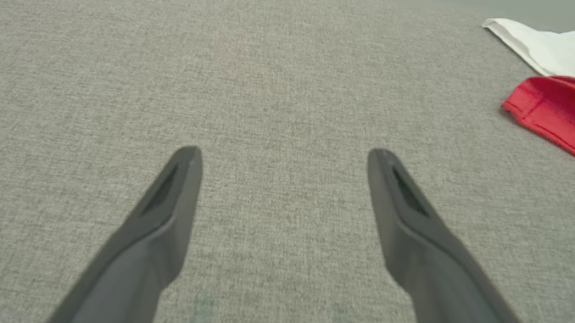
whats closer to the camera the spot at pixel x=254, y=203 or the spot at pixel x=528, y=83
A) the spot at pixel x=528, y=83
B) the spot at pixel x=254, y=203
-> B
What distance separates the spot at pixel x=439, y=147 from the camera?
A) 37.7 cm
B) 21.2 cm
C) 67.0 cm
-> B
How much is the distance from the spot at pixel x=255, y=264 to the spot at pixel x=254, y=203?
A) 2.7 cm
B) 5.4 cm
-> A
